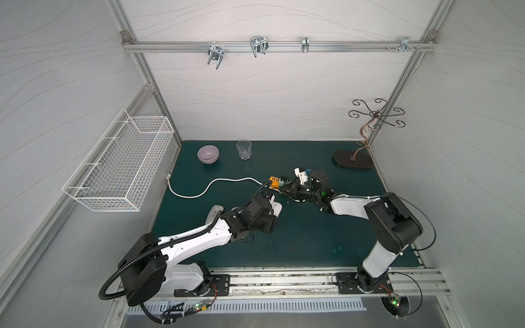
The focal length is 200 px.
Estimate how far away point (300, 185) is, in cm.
83.6
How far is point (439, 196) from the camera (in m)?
0.779
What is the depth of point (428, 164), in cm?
82.9
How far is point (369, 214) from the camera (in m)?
0.512
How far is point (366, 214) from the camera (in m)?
0.526
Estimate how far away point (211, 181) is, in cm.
103.9
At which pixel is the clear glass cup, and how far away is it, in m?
(244, 146), 1.160 m
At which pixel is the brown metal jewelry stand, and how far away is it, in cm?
(362, 157), 111.8 cm
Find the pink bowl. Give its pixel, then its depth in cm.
(208, 154), 113.0 cm
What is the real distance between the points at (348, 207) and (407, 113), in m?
0.601
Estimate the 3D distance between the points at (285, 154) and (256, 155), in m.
0.173
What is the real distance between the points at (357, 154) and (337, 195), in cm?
48.6
